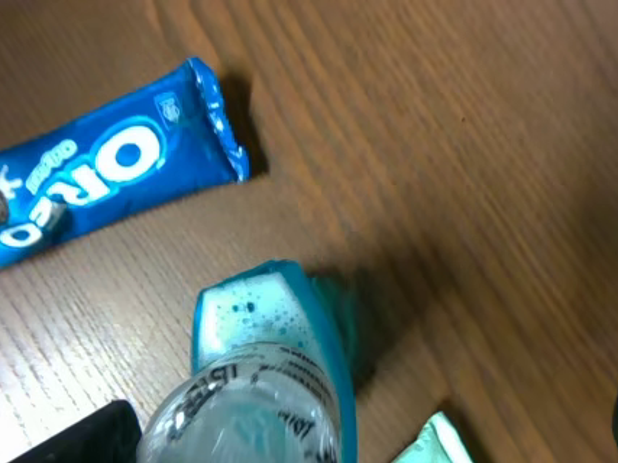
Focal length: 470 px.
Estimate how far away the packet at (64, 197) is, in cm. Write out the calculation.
True span ≈ 4.8 cm
Endpoints: (43, 136), (78, 235)
Span in the image = √((78 − 43)² + (235 − 136)²) = 105 px
Distance = focal length × true span ÷ span in the image = 470 × 4.8 ÷ 105 = 21.5 cm
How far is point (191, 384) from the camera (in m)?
0.076
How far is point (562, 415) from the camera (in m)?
0.252
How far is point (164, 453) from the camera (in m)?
0.072
